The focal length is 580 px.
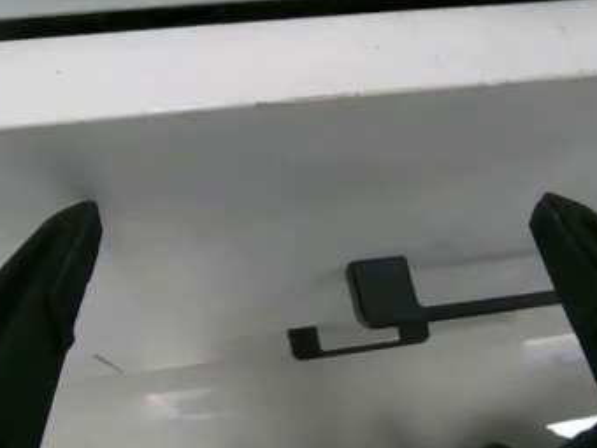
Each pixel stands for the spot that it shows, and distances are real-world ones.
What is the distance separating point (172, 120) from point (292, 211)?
5.2 centimetres

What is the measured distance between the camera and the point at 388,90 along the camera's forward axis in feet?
0.34

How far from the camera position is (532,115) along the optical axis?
0.394ft

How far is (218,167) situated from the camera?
0.12 m

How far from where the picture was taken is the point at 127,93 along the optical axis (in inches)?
3.93

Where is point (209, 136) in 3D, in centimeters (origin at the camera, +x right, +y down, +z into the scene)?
(-1.6, -1.6, 10.6)

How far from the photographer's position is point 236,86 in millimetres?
101

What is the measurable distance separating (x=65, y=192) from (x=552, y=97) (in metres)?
0.10

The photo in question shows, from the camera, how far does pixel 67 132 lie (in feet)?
0.32

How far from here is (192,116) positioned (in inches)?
3.95

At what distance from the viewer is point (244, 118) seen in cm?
10.3

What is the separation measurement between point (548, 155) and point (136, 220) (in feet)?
0.33

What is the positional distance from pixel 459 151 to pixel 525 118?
1.5 centimetres

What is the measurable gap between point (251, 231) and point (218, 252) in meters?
0.02

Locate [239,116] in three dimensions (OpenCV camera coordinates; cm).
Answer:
(-1.1, -1.9, 10.3)

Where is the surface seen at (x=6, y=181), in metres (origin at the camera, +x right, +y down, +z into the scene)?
(-0.057, -0.008, 0.110)

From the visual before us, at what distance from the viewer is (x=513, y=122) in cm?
12.1

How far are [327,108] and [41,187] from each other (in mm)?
59
